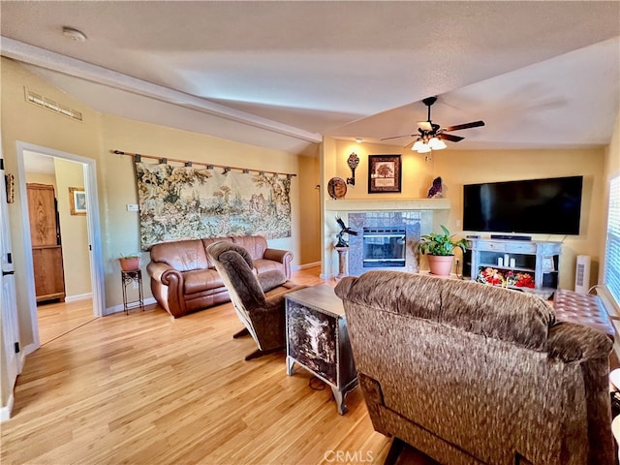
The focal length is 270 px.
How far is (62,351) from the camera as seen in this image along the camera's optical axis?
8.51ft

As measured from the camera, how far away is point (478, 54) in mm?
2188

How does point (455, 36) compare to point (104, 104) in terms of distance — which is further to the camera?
point (104, 104)

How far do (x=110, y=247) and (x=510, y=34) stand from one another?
15.5 ft

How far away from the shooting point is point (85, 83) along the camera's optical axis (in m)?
2.89

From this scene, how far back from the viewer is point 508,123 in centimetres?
360

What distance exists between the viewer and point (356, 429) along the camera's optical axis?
1.65m

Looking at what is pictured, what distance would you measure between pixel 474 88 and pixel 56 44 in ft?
12.9

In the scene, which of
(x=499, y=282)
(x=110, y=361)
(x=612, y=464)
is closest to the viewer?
(x=612, y=464)

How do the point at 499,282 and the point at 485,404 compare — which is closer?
the point at 485,404

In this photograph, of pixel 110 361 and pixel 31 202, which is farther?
pixel 31 202

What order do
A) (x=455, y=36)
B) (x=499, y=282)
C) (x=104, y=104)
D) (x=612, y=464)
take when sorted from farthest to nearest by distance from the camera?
(x=499, y=282), (x=104, y=104), (x=455, y=36), (x=612, y=464)

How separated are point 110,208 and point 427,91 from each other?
4184 mm

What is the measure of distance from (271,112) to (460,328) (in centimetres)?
378

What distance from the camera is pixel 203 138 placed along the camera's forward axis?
4469 millimetres

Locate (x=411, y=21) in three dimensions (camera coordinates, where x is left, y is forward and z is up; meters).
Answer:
(-0.69, 1.81, 1.43)

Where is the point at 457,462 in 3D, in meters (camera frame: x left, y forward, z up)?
(-0.63, 1.14, -0.98)

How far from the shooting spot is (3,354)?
5.95ft

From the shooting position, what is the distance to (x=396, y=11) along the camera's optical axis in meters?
1.71

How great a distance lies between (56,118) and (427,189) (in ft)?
18.8

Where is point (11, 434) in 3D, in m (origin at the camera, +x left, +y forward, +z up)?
(1.82, 1.63, -1.23)

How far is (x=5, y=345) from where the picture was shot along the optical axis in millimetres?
1862

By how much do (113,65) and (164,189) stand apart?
180cm
